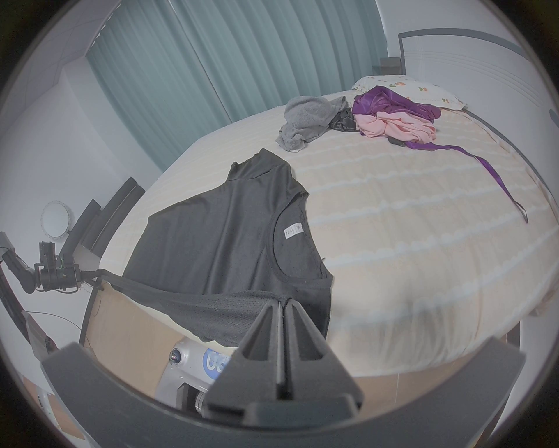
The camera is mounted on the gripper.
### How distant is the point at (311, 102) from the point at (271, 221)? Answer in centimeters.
I'd say 41.6 cm.

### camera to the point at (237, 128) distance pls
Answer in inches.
36.8 in from the camera.

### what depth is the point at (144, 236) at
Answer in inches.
17.1 in.

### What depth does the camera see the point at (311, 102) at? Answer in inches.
The camera is 15.5 in from the point at (311, 102).

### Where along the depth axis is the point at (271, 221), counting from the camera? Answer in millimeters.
About 271 mm.

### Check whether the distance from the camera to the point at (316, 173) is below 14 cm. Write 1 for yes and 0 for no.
0

